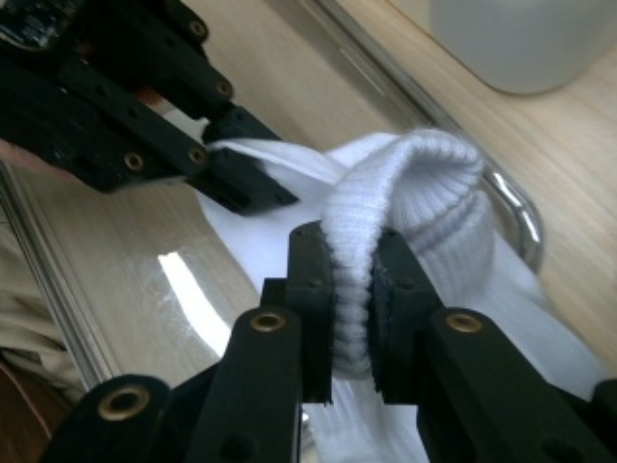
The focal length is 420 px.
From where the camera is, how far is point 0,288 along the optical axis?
0.241 m

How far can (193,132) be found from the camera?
0.207 m

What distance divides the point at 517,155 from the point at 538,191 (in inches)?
0.68

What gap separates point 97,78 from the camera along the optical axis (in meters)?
0.118

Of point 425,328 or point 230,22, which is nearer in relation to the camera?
point 425,328

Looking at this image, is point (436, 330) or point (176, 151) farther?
point (176, 151)

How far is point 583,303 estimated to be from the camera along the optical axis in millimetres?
155

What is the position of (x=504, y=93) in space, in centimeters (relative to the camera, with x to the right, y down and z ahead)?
(8.3, -5.9, 17.7)

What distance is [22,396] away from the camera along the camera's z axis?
0.708 feet

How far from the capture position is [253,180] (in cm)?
14.0

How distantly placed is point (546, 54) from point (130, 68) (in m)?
0.145

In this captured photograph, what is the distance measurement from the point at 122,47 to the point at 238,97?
0.075 m

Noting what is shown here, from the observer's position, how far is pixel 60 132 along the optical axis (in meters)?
0.111

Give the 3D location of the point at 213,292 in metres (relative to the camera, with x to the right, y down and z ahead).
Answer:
(-0.043, 0.028, 0.190)

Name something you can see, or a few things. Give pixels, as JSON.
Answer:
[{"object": "ribbed cuff", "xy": [400, 203]}]

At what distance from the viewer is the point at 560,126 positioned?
0.169m

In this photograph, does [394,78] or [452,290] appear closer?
[452,290]

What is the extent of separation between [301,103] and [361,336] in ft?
0.454
